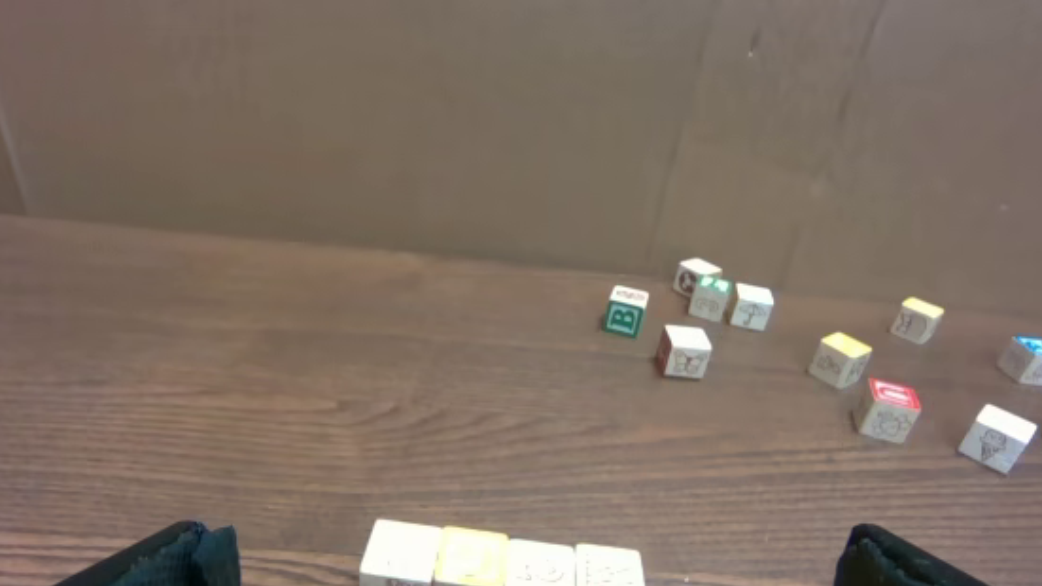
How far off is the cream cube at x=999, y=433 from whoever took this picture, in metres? 0.403
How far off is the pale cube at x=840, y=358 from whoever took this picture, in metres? 0.474
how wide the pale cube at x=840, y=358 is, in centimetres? 3.8
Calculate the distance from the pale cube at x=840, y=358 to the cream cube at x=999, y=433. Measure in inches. 4.3
